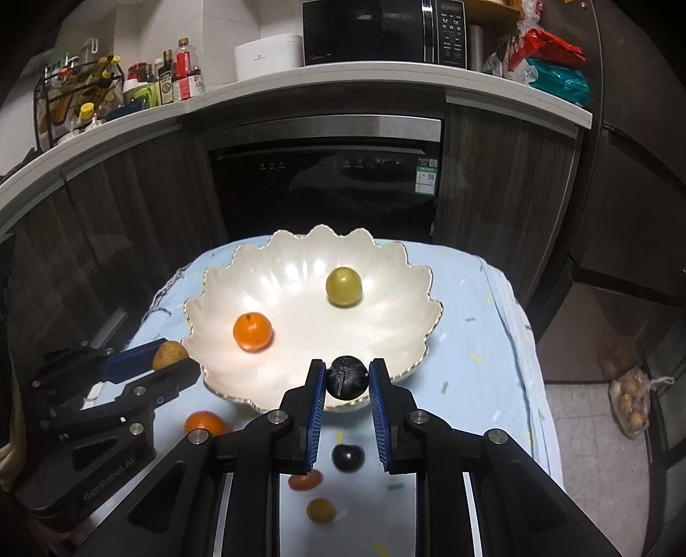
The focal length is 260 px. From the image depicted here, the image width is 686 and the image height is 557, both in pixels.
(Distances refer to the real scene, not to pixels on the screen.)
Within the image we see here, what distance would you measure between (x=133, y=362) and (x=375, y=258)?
1.002 feet

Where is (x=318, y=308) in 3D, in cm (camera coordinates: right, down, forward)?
(-3.6, 1.7, 34.1)

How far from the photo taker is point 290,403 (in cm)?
9.1

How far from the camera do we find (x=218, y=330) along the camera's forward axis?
0.290 meters

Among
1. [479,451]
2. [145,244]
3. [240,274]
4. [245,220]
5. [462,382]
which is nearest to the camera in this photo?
[479,451]

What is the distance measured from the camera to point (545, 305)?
556 mm

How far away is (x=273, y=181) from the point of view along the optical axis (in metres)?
0.598

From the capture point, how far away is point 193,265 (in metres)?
0.434

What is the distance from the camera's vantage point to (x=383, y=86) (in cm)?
39.6

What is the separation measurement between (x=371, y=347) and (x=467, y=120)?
0.472 meters

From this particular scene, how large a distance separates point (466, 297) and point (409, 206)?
301 millimetres

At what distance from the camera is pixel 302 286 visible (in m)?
0.370

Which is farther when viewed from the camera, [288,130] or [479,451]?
[288,130]

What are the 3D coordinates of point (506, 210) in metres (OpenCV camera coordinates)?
(0.366, -0.193, 0.501)

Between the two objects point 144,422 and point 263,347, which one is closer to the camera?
point 144,422

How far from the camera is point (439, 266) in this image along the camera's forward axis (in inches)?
15.73

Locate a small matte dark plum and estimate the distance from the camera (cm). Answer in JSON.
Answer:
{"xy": [346, 377], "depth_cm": 11.7}

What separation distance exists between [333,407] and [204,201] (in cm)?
72.0
